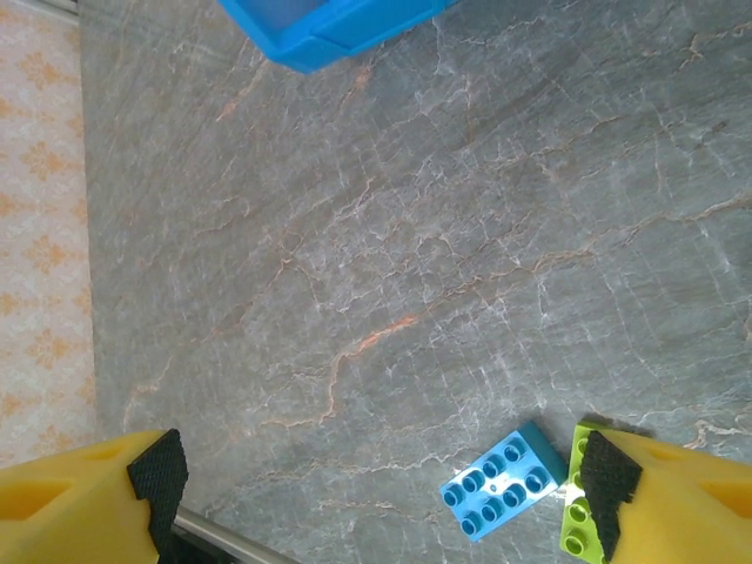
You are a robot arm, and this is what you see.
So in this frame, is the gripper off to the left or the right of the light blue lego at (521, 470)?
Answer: left
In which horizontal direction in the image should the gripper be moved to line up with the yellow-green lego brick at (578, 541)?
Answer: right
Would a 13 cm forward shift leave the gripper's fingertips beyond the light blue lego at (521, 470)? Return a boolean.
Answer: true
